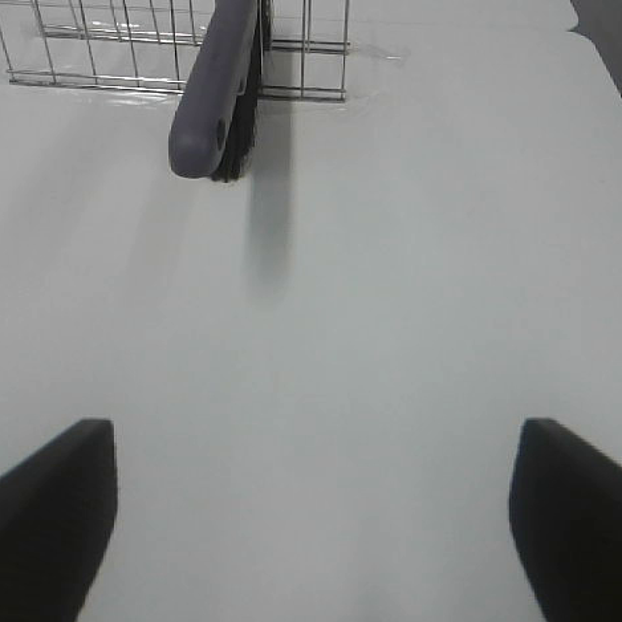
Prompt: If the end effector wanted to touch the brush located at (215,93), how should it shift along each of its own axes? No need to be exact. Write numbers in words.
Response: Left: forty-eight millimetres; up: forty-six millimetres; forward: two hundred seventy-two millimetres

